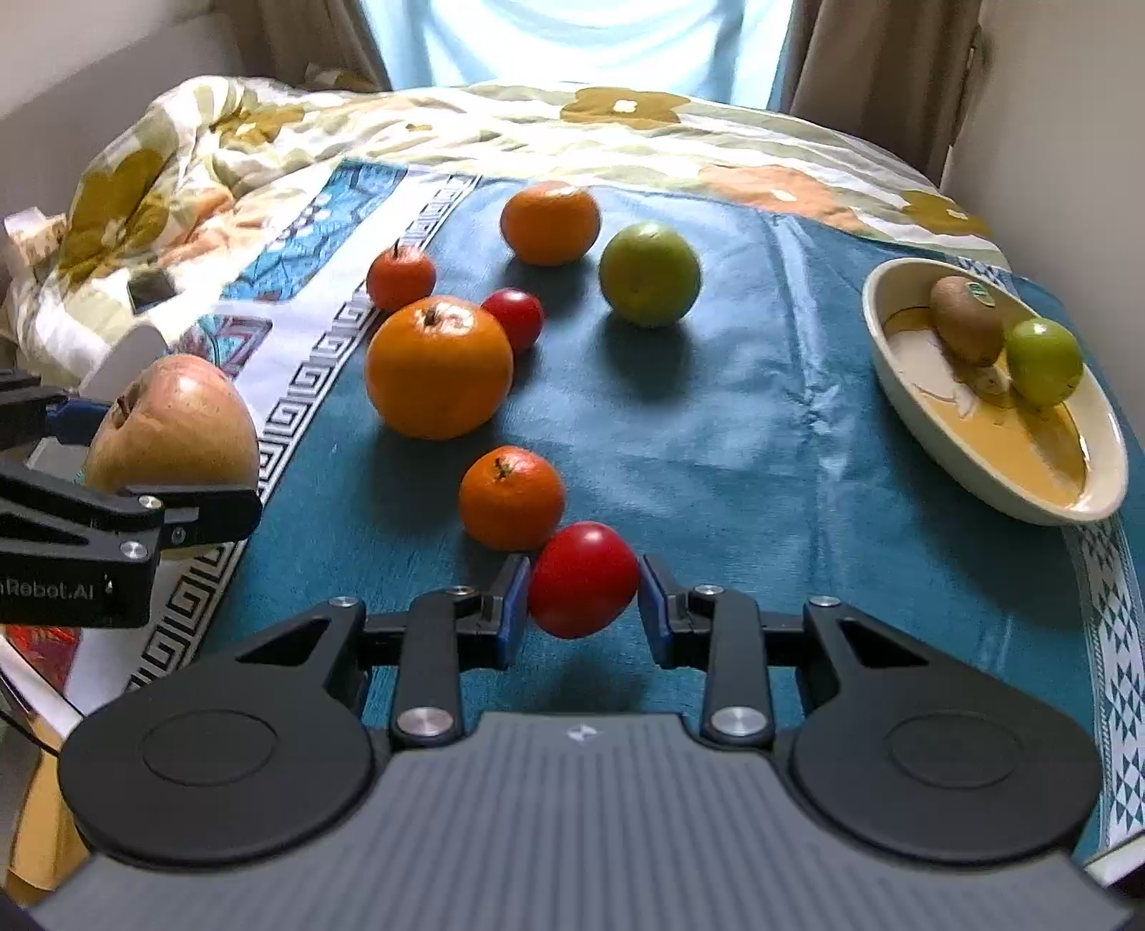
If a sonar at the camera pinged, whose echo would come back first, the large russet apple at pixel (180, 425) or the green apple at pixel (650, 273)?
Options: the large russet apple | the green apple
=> the large russet apple
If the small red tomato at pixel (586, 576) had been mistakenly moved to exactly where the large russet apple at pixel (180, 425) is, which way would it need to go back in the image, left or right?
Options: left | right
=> right
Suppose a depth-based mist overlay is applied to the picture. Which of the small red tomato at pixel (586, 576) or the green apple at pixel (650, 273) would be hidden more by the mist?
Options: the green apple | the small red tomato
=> the green apple
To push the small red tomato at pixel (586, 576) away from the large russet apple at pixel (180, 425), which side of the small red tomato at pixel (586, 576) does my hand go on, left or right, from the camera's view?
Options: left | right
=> left
